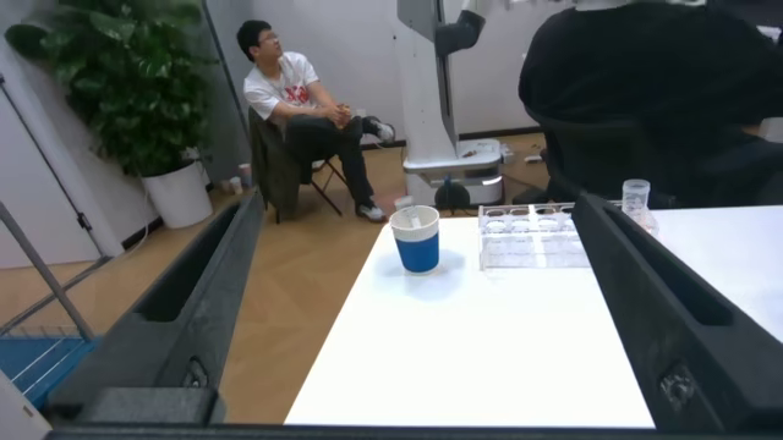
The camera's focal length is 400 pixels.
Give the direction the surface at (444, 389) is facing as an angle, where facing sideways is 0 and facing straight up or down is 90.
about 90°
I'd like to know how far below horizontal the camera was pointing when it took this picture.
about 29°
